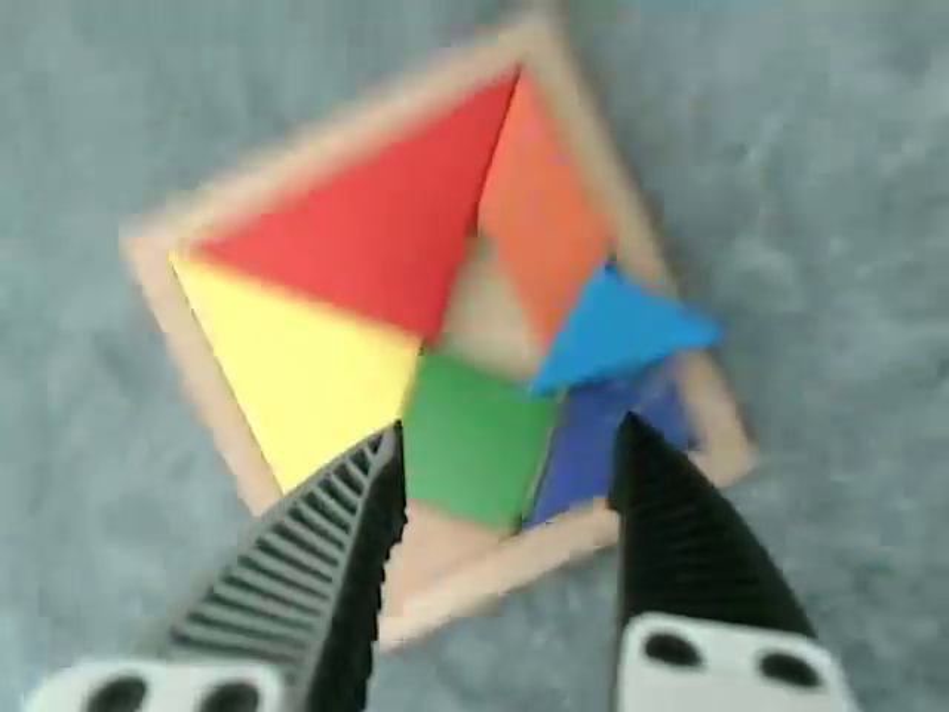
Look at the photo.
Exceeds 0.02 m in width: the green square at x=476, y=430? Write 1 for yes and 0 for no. 1
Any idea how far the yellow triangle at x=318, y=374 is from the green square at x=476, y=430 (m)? around 0.042 m
